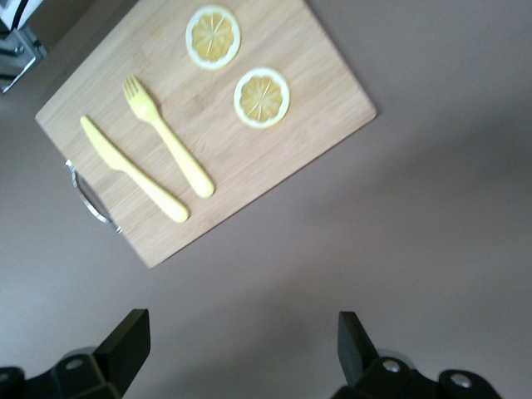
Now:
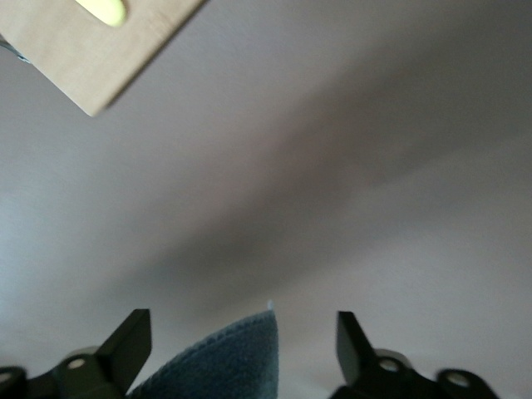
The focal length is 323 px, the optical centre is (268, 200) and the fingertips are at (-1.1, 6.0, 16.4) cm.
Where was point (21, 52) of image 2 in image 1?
[119, 227]
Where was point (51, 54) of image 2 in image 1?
[137, 230]
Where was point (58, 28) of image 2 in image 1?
[147, 218]
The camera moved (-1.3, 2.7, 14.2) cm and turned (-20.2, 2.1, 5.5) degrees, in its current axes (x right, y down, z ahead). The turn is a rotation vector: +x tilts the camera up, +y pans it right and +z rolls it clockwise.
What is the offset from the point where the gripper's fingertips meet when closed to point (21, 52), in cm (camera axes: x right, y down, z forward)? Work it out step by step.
In image 1: (119, 227)
Lens distortion: small
Without the rotation = (119, 227) rotated by (20.2, -2.1, -5.5) degrees = (98, 126)
Disparity in x = 98 - 21 = 77 px
Pixels from centre = 98 - 268 = -170 px
Depth = (focal length * move right - pixels from centre * move ahead) / disparity = (323 * (-1.3) - (-170) * 14.2) / 77 = (-419.9 - (-2414)) / 77 = 1994.1 / 77 = 25.9 cm
Right of the camera ~ -20.1 cm
Down from the camera ~ -12.0 cm
Offset = (right, down, depth) - fingertips = (-20.1, -12.0, 25.9) - (-1.1, 6.0, 16.4) = (-19.0, -18.0, 9.5) cm
Would closing now pinch that exact spot? no
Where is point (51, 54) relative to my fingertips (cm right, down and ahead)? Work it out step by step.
In image 1: (137, 230)
Lens distortion: small
Without the rotation = (137, 230) rotated by (20.2, -2.1, -5.5) degrees = (118, 128)
Disparity in y = 128 - 54 = 74 px
Pixels from centre = 128 - 200 = -72 px
Depth = (focal length * move down - pixels from centre * move ahead) / disparity = (323 * 2.7 - (-72) * 14.2) / 74 = (872.1 - (-1022.4)) / 74 = 1894.5 / 74 = 25.6 cm
Right of the camera ~ -17.4 cm
Down from the camera ~ -11.7 cm
Offset = (right, down, depth) - fingertips = (-17.4, -11.7, 25.6) - (-1.1, 6.0, 16.4) = (-16.3, -17.7, 9.2) cm
Would closing now pinch that exact spot? no
